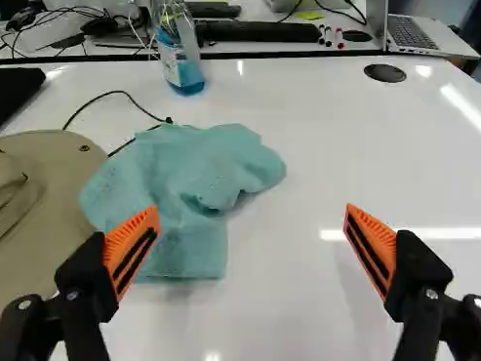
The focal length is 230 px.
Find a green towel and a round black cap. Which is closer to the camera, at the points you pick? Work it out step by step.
Green towel: at (187, 187), depth: about 23.9 cm
Round black cap: at (385, 74), depth: about 52.3 cm
Compare the depths: 23.9 < 52.3
Answer: green towel
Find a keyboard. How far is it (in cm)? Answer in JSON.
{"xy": [260, 31], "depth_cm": 63.8}
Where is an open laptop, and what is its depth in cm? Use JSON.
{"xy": [412, 33], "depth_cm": 65.6}
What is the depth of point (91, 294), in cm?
10.9
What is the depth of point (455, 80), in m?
0.506
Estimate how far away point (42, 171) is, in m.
0.295
